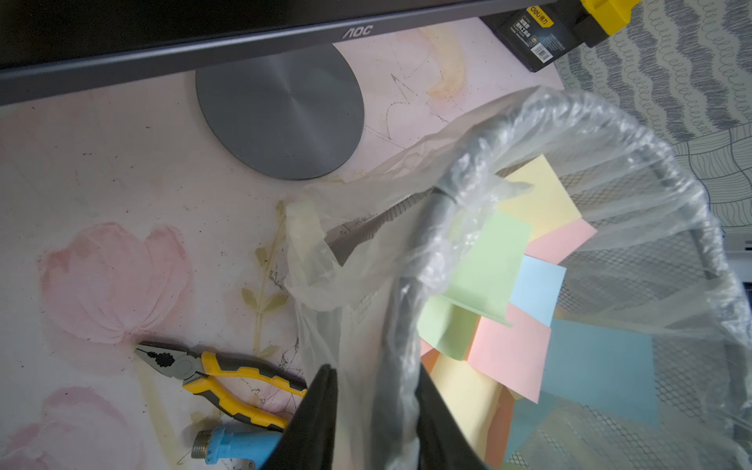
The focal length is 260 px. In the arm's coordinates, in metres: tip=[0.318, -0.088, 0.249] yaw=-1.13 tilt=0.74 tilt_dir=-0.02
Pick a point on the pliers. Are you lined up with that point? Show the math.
Pliers: at (181, 364)
Where the gripper would land if it went straight down: (371, 378)
Error right in the picture ≈ -0.102 m
Error up in the picture ≈ -0.039 m (measured parallel to the ground, though from here the point appears above the landing spot)
Picture right, in the arm's axes = (cos(yaw), sin(yaw)) = (cos(-1.13), sin(-1.13)) = (0.427, -0.904)
Picture up, in the arm's axes = (-sin(yaw), cos(yaw)) = (0.904, 0.427)
Move = error right · picture right + error up · picture up = -0.102 · (0.427, -0.904) + (-0.039) · (0.904, 0.427) = (-0.079, 0.076) m
Goal = tip + move = (0.318, -0.088) + (-0.079, 0.076) = (0.239, -0.012) m
Length of the move = √((-0.079)² + 0.076²) = 0.110 m
Lined up (within 0.02 m)? 0.110 ≥ 0.02, so no
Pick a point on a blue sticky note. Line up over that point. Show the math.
Blue sticky note: at (599, 371)
Where the gripper would land if it went straight down: (371, 378)
Error right in the picture ≈ 0.193 m
Error up in the picture ≈ -0.028 m (measured parallel to the ground, though from here the point appears above the landing spot)
Picture right, in the arm's axes = (cos(yaw), sin(yaw)) = (cos(-1.13), sin(-1.13)) = (0.427, -0.904)
Picture up, in the arm's axes = (-sin(yaw), cos(yaw)) = (0.904, 0.427)
Move = error right · picture right + error up · picture up = 0.193 · (0.427, -0.904) + (-0.028) · (0.904, 0.427) = (0.057, -0.186) m
Goal = tip + move = (0.318, -0.088) + (0.057, -0.186) = (0.375, -0.274) m
Length of the move = √(0.057² + (-0.186)²) = 0.195 m
Already lined up (within 0.02 m)? 0.195 ≥ 0.02, so no
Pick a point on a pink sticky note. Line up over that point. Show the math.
Pink sticky note: at (507, 349)
Where the gripper would land if it went straight down: (371, 378)
Error right in the picture ≈ 0.121 m
Error up in the picture ≈ -0.011 m (measured parallel to the ground, though from here the point appears above the landing spot)
Picture right, in the arm's axes = (cos(yaw), sin(yaw)) = (cos(-1.13), sin(-1.13)) = (0.427, -0.904)
Picture up, in the arm's axes = (-sin(yaw), cos(yaw)) = (0.904, 0.427)
Move = error right · picture right + error up · picture up = 0.121 · (0.427, -0.904) + (-0.011) · (0.904, 0.427) = (0.042, -0.114) m
Goal = tip + move = (0.318, -0.088) + (0.042, -0.114) = (0.360, -0.202) m
Length of the move = √(0.042² + (-0.114)²) = 0.121 m
Already lined up (within 0.02 m)? 0.121 ≥ 0.02, so no
